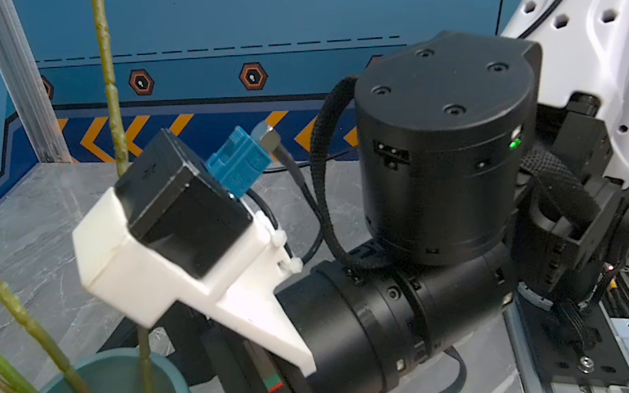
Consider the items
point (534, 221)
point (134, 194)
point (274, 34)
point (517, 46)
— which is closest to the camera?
point (134, 194)

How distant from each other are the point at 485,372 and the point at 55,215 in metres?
0.591

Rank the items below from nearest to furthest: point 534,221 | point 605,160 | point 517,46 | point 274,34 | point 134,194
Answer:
point 134,194 < point 517,46 < point 534,221 < point 605,160 < point 274,34

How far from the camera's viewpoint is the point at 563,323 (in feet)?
1.499

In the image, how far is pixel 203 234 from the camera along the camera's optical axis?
13.1cm

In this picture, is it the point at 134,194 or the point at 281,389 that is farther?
the point at 281,389

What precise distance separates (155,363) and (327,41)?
1.950 feet

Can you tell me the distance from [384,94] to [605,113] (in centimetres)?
13.3

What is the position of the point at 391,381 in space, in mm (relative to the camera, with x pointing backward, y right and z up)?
(-197, 30, -73)

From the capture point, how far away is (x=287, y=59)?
0.724 m

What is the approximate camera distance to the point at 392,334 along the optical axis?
193 millimetres

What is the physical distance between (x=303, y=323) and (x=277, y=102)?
608 mm

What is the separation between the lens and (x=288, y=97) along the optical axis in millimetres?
756

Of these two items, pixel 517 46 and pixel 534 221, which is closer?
pixel 517 46

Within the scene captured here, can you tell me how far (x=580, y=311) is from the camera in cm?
46.6

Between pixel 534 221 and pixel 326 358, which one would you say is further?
pixel 534 221

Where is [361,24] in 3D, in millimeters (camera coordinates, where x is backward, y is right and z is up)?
(-689, 60, 229)

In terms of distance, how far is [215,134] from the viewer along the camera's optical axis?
2.627 ft

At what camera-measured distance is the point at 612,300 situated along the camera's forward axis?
1.633ft

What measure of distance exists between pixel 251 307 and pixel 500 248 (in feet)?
0.377

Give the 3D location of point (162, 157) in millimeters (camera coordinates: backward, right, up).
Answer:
(-131, -45, 10)

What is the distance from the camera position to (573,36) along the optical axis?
24.9 centimetres

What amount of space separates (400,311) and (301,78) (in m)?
0.587
